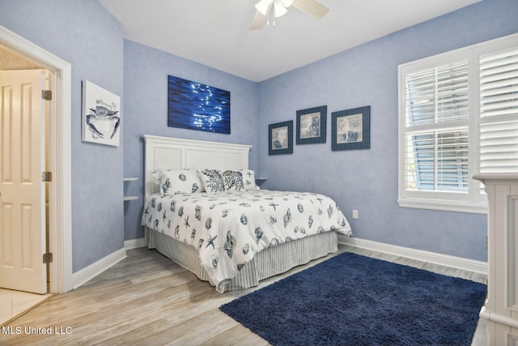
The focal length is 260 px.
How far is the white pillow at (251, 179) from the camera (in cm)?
409.0
